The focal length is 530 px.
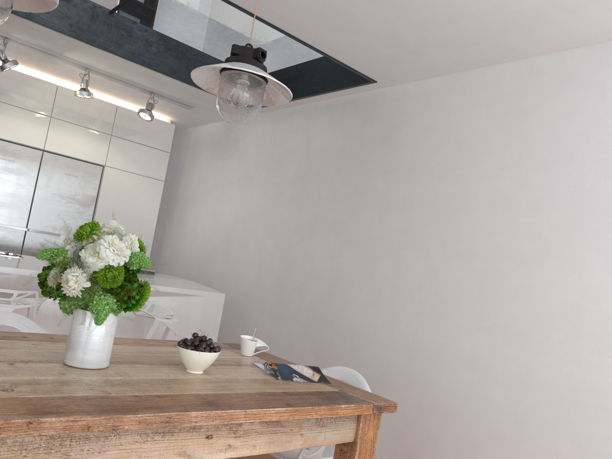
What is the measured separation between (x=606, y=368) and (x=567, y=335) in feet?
0.71

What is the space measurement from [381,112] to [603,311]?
6.45 ft

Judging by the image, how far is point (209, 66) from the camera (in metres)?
1.77

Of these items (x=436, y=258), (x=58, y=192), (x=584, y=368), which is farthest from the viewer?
(x=58, y=192)

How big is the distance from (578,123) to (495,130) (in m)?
0.46

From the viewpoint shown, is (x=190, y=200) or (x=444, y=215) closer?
(x=444, y=215)

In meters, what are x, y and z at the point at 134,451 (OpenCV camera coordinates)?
(-0.41, 0.53, 1.27)

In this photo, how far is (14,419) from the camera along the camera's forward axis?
1.06 meters

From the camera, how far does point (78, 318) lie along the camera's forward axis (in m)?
1.56

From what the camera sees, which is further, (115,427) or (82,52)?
(82,52)

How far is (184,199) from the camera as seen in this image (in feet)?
18.8

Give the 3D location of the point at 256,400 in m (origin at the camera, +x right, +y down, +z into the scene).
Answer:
(-0.14, 0.49, 1.53)

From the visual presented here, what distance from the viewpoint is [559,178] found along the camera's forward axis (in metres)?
2.69

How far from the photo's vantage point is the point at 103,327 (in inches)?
61.7

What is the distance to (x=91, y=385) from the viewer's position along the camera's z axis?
1394 mm

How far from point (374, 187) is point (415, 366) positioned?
1.23 m

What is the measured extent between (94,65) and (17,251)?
1802 mm

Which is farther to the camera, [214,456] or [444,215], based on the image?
[444,215]

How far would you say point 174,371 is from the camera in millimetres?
1718

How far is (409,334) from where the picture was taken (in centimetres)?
321

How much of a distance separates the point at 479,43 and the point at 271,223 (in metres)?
2.23

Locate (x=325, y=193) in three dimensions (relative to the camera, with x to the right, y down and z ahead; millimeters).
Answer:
(147, -270, 4023)

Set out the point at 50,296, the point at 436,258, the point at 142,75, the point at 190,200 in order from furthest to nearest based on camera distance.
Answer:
the point at 190,200, the point at 142,75, the point at 436,258, the point at 50,296
